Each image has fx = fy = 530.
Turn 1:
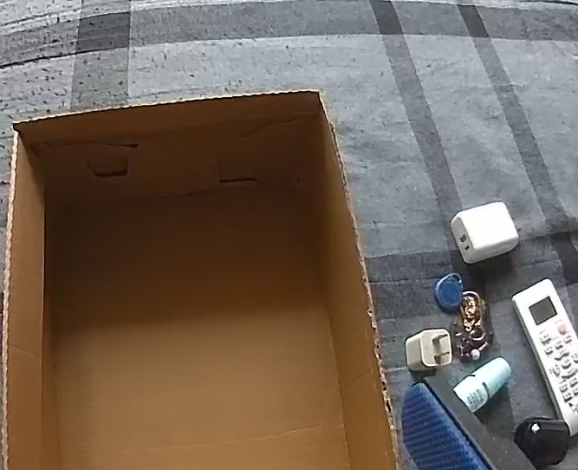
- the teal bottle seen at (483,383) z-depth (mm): 393
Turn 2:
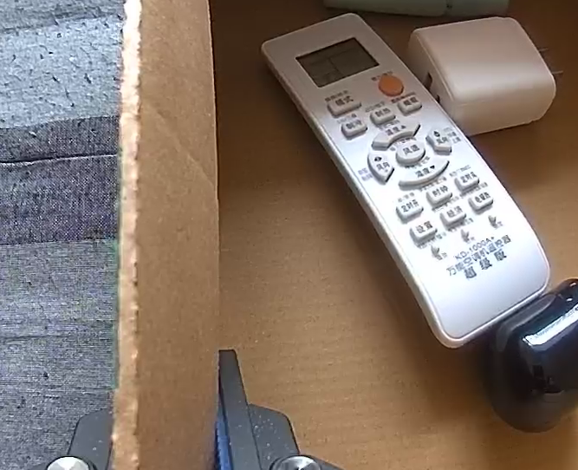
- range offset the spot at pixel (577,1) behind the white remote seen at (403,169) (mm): 66
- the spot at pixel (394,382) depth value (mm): 170
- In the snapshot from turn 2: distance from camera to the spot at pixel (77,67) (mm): 210
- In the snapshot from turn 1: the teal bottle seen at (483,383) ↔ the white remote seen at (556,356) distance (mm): 84
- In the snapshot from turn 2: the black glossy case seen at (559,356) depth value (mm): 140
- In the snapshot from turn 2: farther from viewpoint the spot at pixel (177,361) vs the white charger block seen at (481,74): white charger block seen at (481,74)
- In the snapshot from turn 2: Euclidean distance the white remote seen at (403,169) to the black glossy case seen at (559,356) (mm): 78
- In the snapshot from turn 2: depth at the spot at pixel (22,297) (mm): 171
